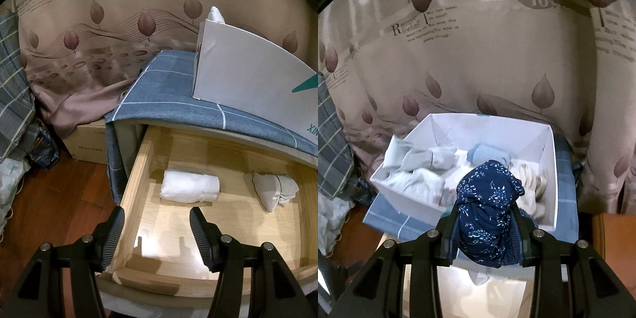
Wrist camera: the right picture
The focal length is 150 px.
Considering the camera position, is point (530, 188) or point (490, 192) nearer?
point (490, 192)

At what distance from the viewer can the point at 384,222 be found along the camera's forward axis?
0.264 m

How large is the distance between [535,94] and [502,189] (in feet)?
0.911

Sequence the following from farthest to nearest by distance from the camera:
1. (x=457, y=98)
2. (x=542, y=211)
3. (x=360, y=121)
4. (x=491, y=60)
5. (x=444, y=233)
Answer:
(x=360, y=121) > (x=457, y=98) > (x=491, y=60) > (x=542, y=211) > (x=444, y=233)

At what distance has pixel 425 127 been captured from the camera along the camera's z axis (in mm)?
355

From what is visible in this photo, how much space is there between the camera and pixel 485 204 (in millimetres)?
91

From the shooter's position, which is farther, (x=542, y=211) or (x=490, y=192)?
(x=542, y=211)

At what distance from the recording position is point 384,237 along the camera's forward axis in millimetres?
301

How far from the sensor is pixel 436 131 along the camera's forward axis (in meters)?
0.393

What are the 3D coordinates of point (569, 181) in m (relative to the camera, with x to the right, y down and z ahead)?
(0.221, 0.051, 0.309)

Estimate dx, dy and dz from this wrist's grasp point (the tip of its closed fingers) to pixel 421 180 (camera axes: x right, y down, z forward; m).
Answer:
(-0.105, -0.005, 0.123)

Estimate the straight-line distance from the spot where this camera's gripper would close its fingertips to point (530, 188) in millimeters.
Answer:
133

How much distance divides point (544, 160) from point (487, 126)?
0.483 feet

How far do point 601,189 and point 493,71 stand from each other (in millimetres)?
376

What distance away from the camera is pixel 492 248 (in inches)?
3.32

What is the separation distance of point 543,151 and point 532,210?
17.0cm

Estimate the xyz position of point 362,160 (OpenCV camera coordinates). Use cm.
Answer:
(-69.7, 0.3, 72.2)

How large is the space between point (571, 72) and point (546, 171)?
8.36 inches

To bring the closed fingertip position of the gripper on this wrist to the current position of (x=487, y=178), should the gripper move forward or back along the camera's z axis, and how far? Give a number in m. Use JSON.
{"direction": "back", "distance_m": 0.027}

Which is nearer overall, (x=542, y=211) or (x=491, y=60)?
(x=542, y=211)

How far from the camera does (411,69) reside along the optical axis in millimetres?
347

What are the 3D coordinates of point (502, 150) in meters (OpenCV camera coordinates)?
(0.063, -0.020, 0.369)

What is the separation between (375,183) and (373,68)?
15.77 inches

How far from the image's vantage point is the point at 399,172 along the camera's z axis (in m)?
0.238

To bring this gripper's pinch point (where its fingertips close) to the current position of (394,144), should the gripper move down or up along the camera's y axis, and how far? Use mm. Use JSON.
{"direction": "up", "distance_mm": 71}

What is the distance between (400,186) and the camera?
0.223 m

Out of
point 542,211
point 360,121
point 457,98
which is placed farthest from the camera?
point 360,121
